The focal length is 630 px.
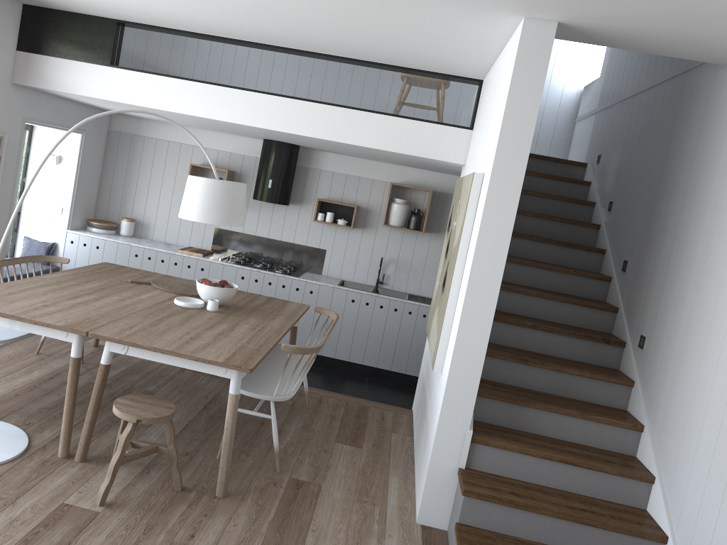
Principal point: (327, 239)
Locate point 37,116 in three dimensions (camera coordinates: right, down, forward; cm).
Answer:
(-280, -118, 605)

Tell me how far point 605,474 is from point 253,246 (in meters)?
4.73

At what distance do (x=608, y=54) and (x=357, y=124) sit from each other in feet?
9.02

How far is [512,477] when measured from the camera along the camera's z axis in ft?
11.5

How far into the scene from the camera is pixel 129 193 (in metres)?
7.48

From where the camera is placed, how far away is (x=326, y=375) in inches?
255

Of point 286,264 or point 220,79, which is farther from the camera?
point 286,264

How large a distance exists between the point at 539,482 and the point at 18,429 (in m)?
3.03

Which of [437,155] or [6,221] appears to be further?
[6,221]

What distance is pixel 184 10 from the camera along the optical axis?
4.61 meters

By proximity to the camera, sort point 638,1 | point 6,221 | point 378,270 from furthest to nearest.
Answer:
1. point 378,270
2. point 6,221
3. point 638,1

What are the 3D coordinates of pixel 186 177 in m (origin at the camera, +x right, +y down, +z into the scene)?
(-1.66, -0.73, 7.39)

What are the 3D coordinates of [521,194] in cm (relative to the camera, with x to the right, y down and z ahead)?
(171, -39, 552)

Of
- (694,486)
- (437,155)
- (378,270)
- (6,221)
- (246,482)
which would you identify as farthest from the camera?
(378,270)

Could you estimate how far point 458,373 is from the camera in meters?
3.47

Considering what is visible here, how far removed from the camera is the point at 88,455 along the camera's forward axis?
3.62m

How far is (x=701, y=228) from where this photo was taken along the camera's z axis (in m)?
3.47

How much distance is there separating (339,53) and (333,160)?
2.16 meters

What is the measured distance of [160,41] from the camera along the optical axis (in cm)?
546

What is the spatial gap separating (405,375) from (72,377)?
3.90 m

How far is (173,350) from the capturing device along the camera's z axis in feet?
11.1

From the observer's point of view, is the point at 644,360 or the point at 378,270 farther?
the point at 378,270

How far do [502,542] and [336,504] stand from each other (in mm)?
935
